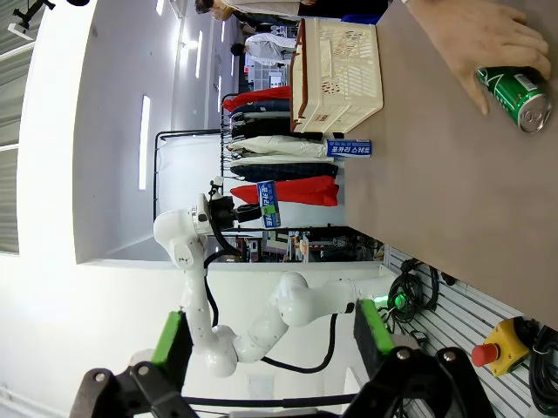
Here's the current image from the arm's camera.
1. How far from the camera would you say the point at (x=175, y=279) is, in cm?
201.2 centimeters
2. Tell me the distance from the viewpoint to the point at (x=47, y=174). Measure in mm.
1912 millimeters
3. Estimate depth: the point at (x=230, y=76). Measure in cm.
832.2 centimeters
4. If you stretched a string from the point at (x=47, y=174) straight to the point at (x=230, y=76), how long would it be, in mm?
7431 millimeters
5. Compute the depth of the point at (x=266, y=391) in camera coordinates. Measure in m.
2.122 meters
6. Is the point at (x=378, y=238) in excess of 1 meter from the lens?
No
